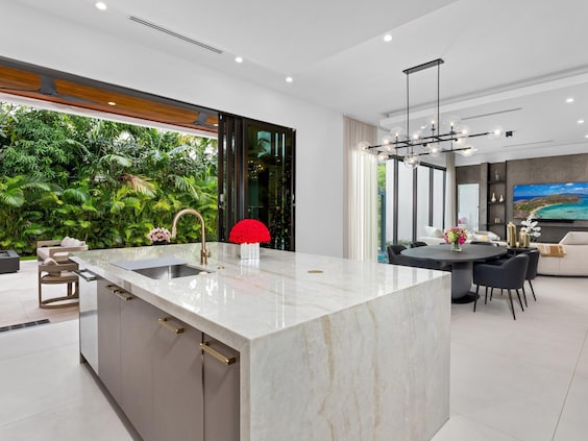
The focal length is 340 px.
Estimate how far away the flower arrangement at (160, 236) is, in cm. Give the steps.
Opposite edges: (147, 235), (171, 235)
True size ≈ 27.3 cm
Apparent size = 171 − 147 = 24 px
Distance from the camera = focal length × true size ÷ apparent size = 340 × 27.3 ÷ 24 = 386.8 cm
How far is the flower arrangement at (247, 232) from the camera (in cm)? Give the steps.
Opposite edges: (229, 233), (270, 233)
True size ≈ 26.3 cm
Apparent size = 270 − 229 = 41 px
Distance from the camera = focal length × true size ÷ apparent size = 340 × 26.3 ÷ 41 = 218.1 cm
